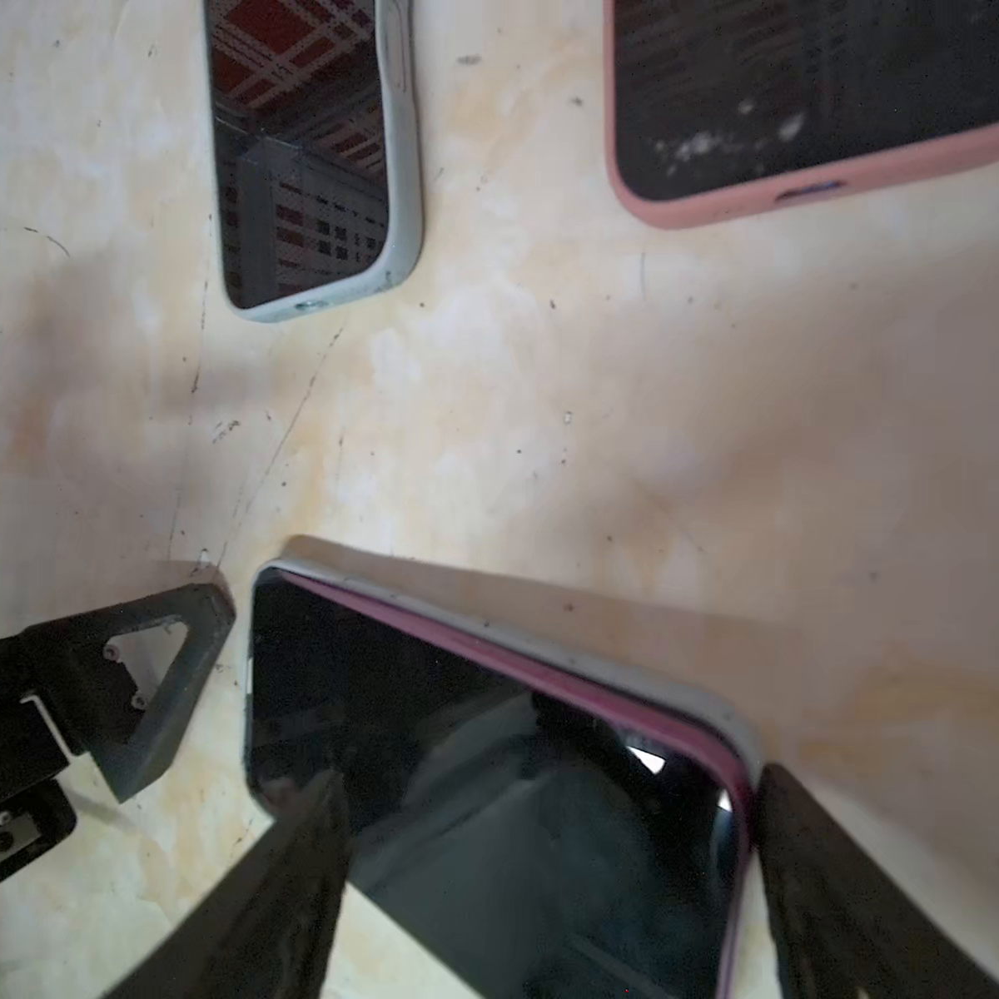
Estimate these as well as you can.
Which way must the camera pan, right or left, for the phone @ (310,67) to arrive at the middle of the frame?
Left.
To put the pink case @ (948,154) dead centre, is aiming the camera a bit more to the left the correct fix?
No.
